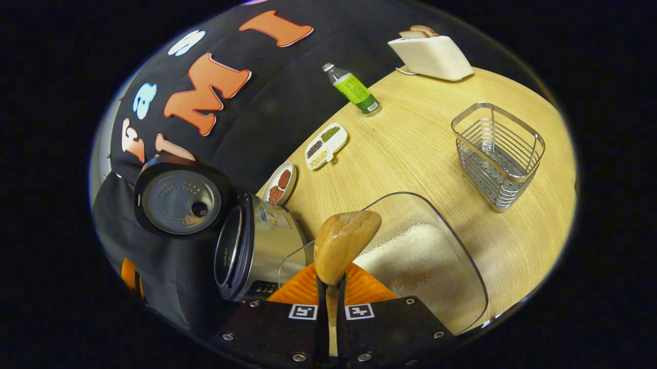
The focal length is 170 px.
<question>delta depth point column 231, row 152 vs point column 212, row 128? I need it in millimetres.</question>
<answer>115</answer>
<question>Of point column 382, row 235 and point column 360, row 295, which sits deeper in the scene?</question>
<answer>point column 382, row 235</answer>
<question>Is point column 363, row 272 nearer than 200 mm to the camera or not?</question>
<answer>Yes.</answer>
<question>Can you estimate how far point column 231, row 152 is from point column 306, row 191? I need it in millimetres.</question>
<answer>453</answer>
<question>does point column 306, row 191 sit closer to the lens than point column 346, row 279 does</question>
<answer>No.</answer>
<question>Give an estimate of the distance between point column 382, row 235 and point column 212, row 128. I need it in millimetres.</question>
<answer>722</answer>
